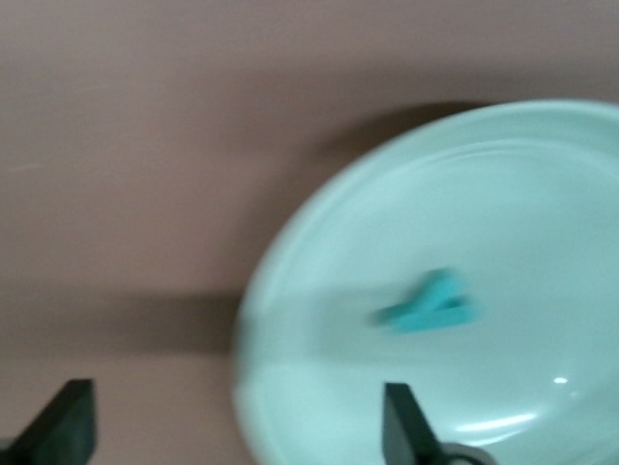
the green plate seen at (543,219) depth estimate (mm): 205
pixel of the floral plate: not in view
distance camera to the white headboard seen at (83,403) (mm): not found
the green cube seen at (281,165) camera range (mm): not found
